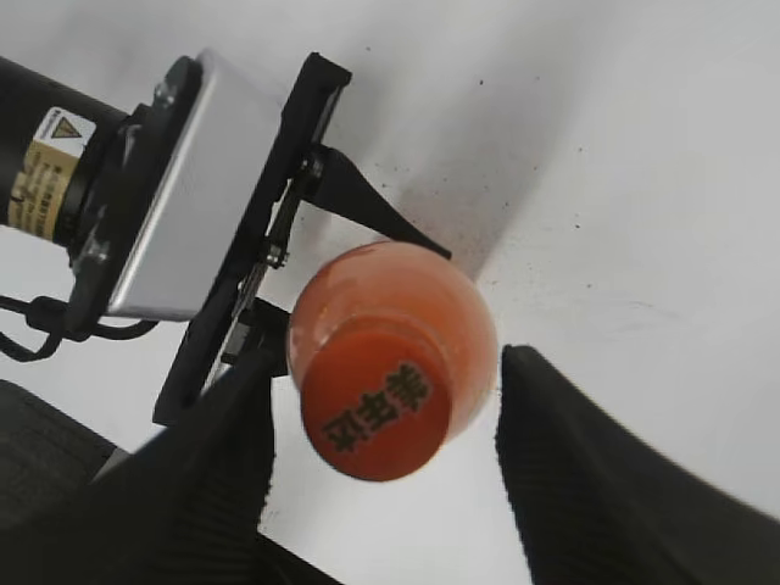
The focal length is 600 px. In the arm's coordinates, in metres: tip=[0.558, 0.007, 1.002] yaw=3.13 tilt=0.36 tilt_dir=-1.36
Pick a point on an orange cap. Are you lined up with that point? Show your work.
Orange cap: pixel (374, 389)
Spot straight below the gripper: (387, 395)
Offset right in the image ≈ -0.002 m
Offset up in the image ≈ 0.004 m
Image right, in the arm's axes = (cos(yaw), sin(yaw)) = (cos(3.13), sin(3.13)) = (-1.000, 0.012)
Image up, in the arm's axes = (-sin(yaw), cos(yaw)) = (-0.012, -1.000)
Move = offset right × image right + offset up × image up = -0.002 × (-1.000, 0.012) + 0.004 × (-0.012, -1.000) = (0.002, -0.004) m
New position = tip + move = (0.558, 0.007) + (0.002, -0.004) = (0.560, 0.003) m
Distance to move = √(0.002² + (-0.004)²) = 0.004 m
Lined up (within 0.02 m)? 0.004 < 0.02, so yes
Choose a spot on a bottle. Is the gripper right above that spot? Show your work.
Bottle: pixel (394, 347)
Spot straight below the gripper: (387, 395)
Offset right in the image ≈ 0.002 m
Offset up in the image ≈ 0.012 m
Image right, in the arm's axes = (cos(yaw), sin(yaw)) = (cos(3.13), sin(3.13)) = (-1.000, 0.012)
Image up, in the arm's axes = (-sin(yaw), cos(yaw)) = (-0.012, -1.000)
Move = offset right × image right + offset up × image up = 0.002 × (-1.000, 0.012) + 0.012 × (-0.012, -1.000) = (-0.002, -0.012) m
New position = tip + move = (0.558, 0.007) + (-0.002, -0.012) = (0.556, -0.005) m
Distance to move = √((-0.002)² + (-0.012)²) = 0.012 m
Lined up (within 0.02 m)? 0.012 < 0.02, so yes
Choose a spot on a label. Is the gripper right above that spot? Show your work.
Label: pixel (61, 139)
Spot straight below the gripper: (387, 395)
Offset right in the image ≈ -0.115 m
Offset up in the image ≈ 0.064 m
Image right, in the arm's axes = (cos(yaw), sin(yaw)) = (cos(3.13), sin(3.13)) = (-1.000, 0.012)
Image up, in the arm's axes = (-sin(yaw), cos(yaw)) = (-0.012, -1.000)
Move = offset right × image right + offset up × image up = -0.115 × (-1.000, 0.012) + 0.064 × (-0.012, -1.000) = (0.114, -0.065) m
New position = tip + move = (0.558, 0.007) + (0.114, -0.065) = (0.672, -0.058) m
Distance to move = √(0.114² + (-0.065)²) = 0.131 m
Lined up (within 0.02 m)? 0.131 ≥ 0.02, so no
